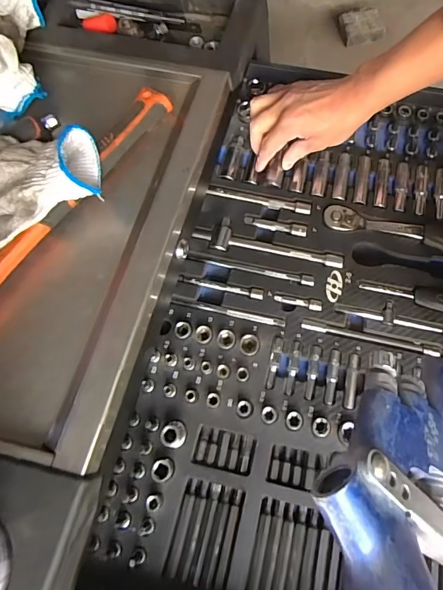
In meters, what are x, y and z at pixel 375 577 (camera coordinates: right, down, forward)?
(0.056, 0.098, 0.167)

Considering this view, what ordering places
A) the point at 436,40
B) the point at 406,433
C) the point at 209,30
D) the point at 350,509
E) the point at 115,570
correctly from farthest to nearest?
1. the point at 209,30
2. the point at 115,570
3. the point at 436,40
4. the point at 406,433
5. the point at 350,509

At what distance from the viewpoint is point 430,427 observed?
206mm

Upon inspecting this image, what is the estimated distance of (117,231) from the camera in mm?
415

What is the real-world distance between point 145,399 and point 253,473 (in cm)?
12.3

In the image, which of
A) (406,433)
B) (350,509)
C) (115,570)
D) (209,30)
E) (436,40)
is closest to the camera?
(350,509)

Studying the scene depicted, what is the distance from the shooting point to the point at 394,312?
0.440 meters

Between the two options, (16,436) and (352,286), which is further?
(352,286)

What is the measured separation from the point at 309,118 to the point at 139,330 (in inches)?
10.20

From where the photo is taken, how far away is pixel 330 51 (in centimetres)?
146.8

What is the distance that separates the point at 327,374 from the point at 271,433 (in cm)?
7.6

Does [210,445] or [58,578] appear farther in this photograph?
[210,445]

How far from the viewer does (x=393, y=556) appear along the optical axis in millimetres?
168

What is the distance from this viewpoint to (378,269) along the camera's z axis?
1.479ft

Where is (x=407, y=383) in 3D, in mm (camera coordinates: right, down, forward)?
(95, 44, 215)

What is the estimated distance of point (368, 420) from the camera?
0.193 metres

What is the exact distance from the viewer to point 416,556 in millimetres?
173

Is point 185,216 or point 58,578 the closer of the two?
point 58,578

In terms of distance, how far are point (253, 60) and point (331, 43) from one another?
1.288 meters

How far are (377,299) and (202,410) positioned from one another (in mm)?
209

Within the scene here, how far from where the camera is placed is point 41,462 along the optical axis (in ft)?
1.149

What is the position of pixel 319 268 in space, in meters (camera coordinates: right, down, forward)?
(0.110, -0.030, 0.462)

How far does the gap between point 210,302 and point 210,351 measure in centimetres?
5.0
